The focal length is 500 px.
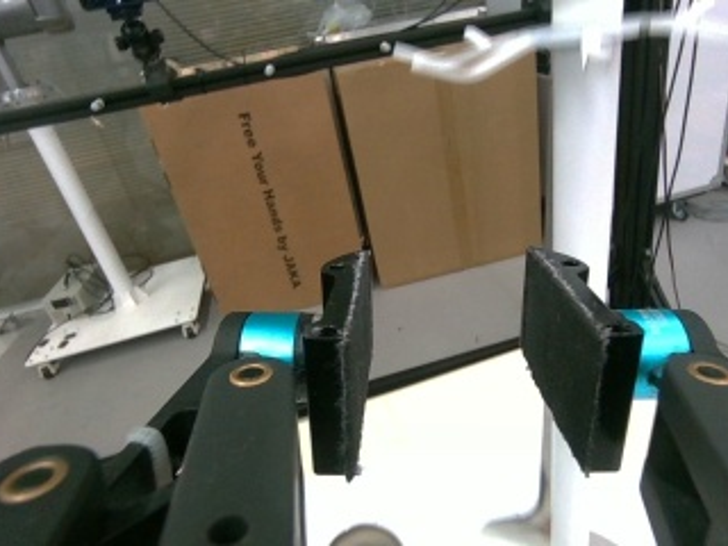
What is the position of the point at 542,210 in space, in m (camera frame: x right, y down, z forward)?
(0.780, -0.273, 2.102)

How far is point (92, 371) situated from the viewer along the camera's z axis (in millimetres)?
2012

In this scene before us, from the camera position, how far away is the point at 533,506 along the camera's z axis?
0.447m

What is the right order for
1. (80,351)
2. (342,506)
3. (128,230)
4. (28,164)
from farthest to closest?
1. (128,230)
2. (28,164)
3. (80,351)
4. (342,506)

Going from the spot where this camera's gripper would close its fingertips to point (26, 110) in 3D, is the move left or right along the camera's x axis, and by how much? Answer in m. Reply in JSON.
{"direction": "left", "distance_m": 0.670}

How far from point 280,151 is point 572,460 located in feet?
5.639

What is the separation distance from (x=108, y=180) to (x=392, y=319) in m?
1.582

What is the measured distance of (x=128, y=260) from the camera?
2637 millimetres

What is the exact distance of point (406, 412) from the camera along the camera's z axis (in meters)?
0.587

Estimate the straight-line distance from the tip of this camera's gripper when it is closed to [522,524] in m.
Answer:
0.408

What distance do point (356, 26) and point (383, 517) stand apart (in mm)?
1956

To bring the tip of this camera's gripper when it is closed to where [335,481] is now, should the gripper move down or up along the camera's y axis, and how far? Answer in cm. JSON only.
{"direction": "down", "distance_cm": 21.1}

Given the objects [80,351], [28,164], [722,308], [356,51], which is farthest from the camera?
[28,164]

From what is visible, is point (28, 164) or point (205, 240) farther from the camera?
point (28, 164)

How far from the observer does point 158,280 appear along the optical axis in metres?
2.448

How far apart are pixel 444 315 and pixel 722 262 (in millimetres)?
1097

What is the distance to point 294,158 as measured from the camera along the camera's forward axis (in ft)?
5.968

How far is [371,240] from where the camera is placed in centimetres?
200.8

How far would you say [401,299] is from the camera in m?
2.050

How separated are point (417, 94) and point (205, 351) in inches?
49.69

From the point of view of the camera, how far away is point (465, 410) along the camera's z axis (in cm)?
56.8

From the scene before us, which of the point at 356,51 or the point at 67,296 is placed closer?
the point at 356,51

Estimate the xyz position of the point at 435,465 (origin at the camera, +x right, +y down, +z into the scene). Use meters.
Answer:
(0.076, 0.201, 0.512)

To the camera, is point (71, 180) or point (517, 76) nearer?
point (517, 76)

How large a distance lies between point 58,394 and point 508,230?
1.895m

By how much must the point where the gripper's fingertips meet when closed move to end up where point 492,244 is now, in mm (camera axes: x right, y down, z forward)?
(544, -132, 2000)

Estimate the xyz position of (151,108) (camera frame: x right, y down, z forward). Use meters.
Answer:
(-0.692, -0.540, 1.658)
